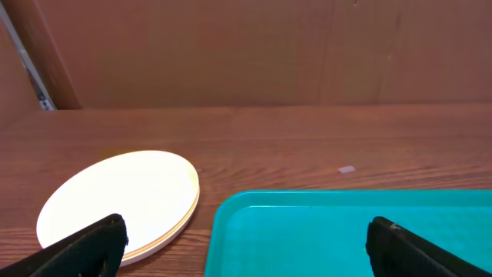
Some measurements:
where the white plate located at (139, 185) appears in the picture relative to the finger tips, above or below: above
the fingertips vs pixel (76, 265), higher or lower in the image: higher
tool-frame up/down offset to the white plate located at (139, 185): 5.9 inches down
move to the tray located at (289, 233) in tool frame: 1.9 inches to the right, then 6.0 inches down, then 5.5 inches forward
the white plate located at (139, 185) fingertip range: 12.4 inches
